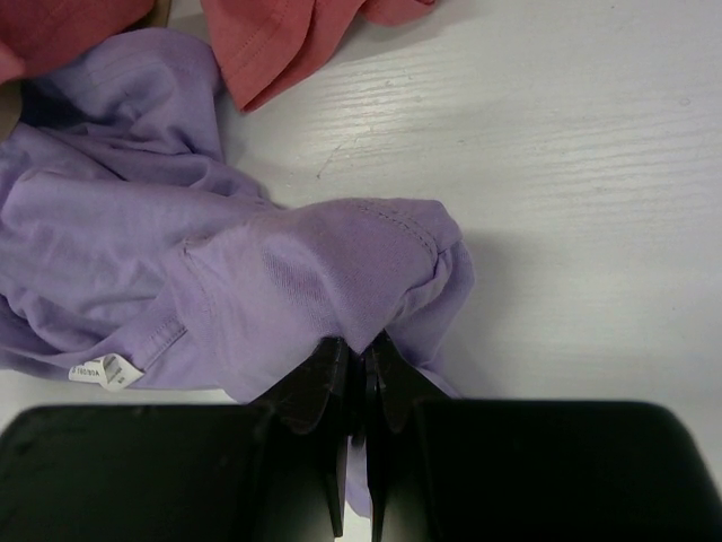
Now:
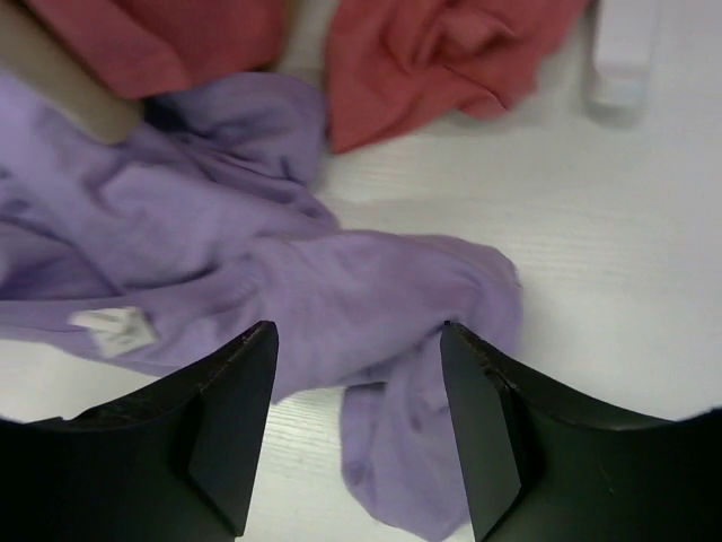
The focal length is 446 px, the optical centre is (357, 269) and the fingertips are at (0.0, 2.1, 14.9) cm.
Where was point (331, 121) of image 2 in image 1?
[223, 73]
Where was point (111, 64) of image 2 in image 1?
out of view
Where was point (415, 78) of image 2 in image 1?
out of view
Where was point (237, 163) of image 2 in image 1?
[135, 146]
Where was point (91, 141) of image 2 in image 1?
out of view
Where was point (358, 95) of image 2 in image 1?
[240, 32]
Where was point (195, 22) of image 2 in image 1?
out of view
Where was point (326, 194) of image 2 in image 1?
[248, 161]
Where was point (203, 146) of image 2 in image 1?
[100, 134]
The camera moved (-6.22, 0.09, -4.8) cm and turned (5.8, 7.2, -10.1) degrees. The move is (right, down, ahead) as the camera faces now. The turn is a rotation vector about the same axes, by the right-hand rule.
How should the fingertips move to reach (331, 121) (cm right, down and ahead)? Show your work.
In image 1: (223, 73)
Lens distortion: small
With the camera's turn undone = (223, 73) rotated by (-5.8, -7.2, 10.1) degrees = (200, 93)
Shift in x = 200 - 331 = -131 px
Pixels from centre = 200 - 357 = -157 px
Depth = (focal length · move right - pixels from centre · move ahead) / shift = (446 · (-6.22) - (-157) · (-4.8)) / (-131) = (-2774.12 - 753.6) / (-131) = -3527.72 / (-131) = 26.9 cm
Right of the camera = (x - centre x) · depth / focal length = (331 - 357) · 26.9 / 446 = -1.6 cm
Down from the camera = (y - centre y) · depth / focal length = (121 - 269) · 26.9 / 446 = -8.9 cm
Offset = (right, down, depth) - fingertips = (-1.6, -8.9, 26.9) - (0.0, 2.1, 14.9) = (-1.6, -11.0, 12.0) cm
Between the fingers? no
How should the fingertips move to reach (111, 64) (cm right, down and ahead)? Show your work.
In image 1: out of view, so can't triangulate
Estimated depth ≈ 20.5 cm
Right of the camera ≈ -11.5 cm
Down from the camera ≈ -9.5 cm
Offset = (right, down, depth) - fingertips = (-11.5, -9.5, 20.5) - (0.0, 2.1, 14.9) = (-11.5, -11.6, 5.6) cm
Between the fingers? no
